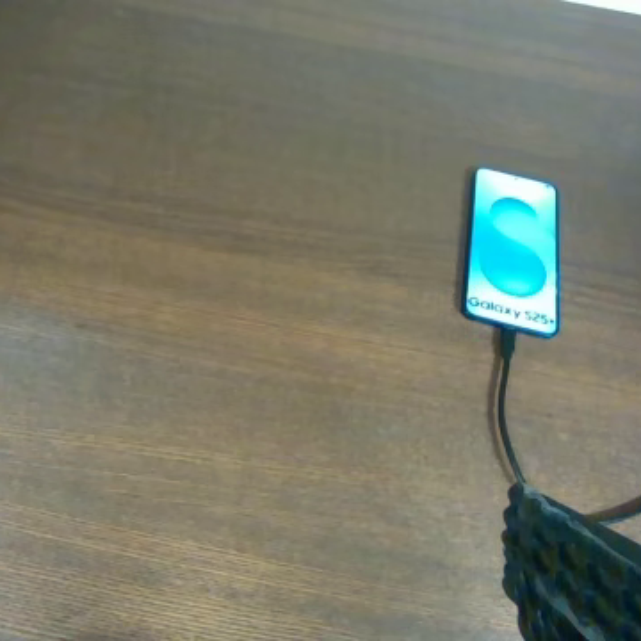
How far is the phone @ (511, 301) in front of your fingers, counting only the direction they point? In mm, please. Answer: The phone: 347 mm.
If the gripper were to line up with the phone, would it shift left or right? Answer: Confirmed: right.
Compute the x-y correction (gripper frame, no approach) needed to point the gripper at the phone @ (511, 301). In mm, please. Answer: Move the gripper 217 mm right and 115 mm down.
